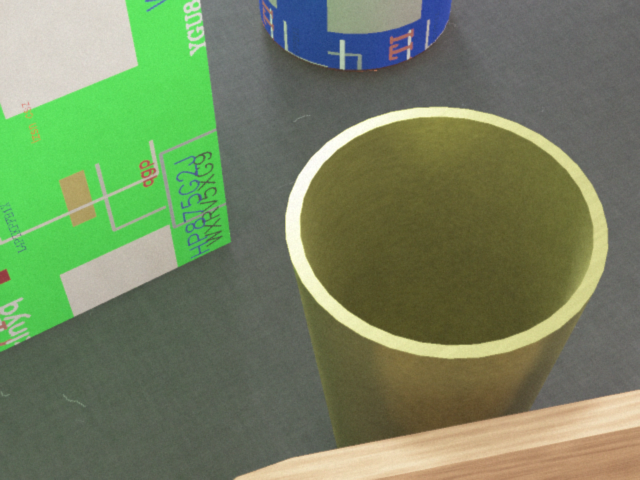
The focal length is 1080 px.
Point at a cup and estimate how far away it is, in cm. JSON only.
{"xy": [440, 268], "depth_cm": 29.4}
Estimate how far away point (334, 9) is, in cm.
37.8
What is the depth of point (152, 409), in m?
0.319
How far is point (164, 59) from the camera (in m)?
0.284
